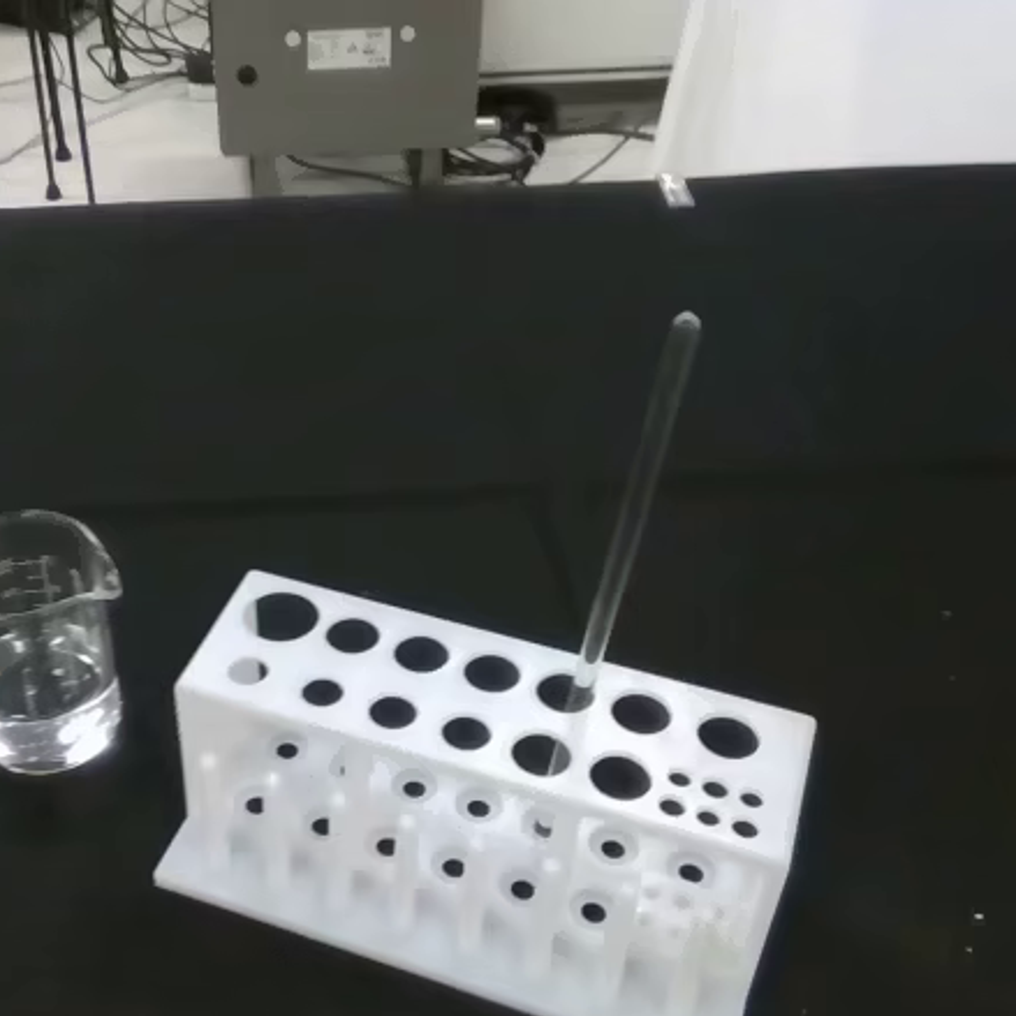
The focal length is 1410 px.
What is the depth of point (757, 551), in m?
0.72
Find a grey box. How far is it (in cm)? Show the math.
Position in the image: (348, 65)
Edges: (218, 77), (477, 77)
Apparent span = 477 - 218 = 259 px
True span ~ 44.4 cm
Depth = focal length * true span / apparent span = 1410 * 44.4 / 259 = 241.7 cm
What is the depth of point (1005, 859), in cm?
58.2
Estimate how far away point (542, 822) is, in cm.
51.2
